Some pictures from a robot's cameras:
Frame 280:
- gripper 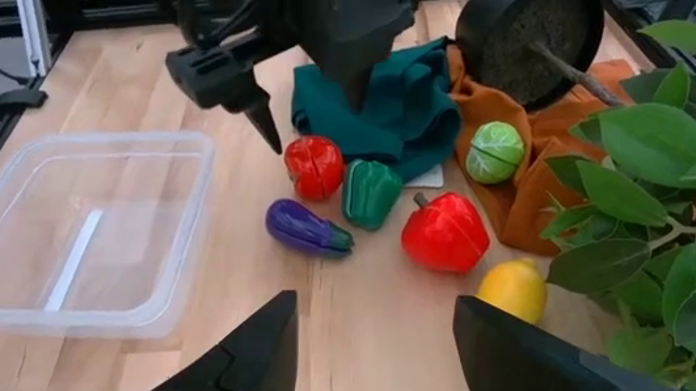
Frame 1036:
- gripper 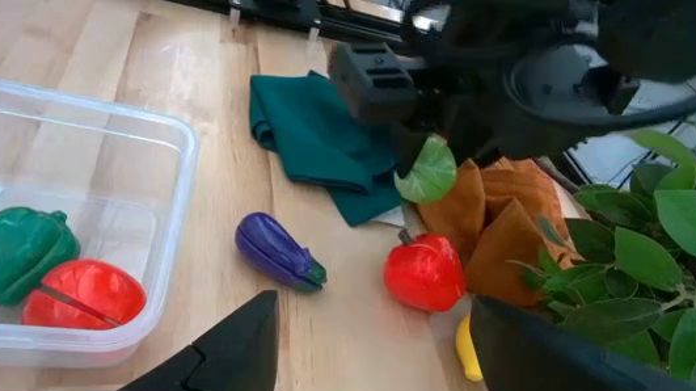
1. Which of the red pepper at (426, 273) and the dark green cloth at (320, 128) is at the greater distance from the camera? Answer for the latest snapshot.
The dark green cloth lies farther out.
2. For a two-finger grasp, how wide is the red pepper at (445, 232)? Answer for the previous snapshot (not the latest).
It measures about 5.8 cm.
